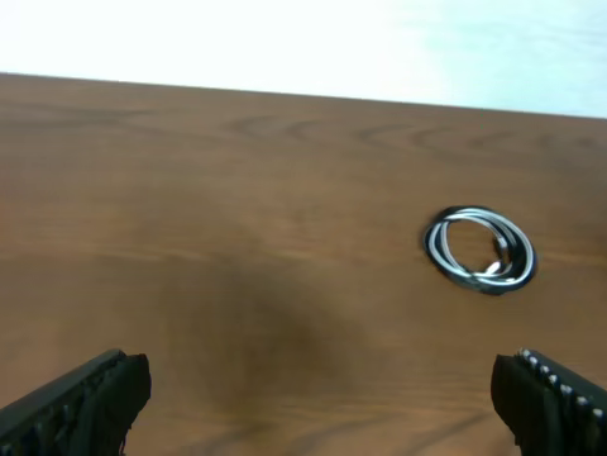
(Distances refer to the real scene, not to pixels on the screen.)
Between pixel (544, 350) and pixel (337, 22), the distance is 53.1 cm.
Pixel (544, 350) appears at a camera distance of 45.1 cm.
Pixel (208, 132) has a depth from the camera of 62.8 cm.
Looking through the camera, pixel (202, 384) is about 40.0 cm away.
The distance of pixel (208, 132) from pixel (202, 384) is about 37.5 cm.
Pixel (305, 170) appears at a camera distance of 59.6 cm.
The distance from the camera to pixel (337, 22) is 62.0 cm.
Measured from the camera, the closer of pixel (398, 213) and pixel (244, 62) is pixel (398, 213).
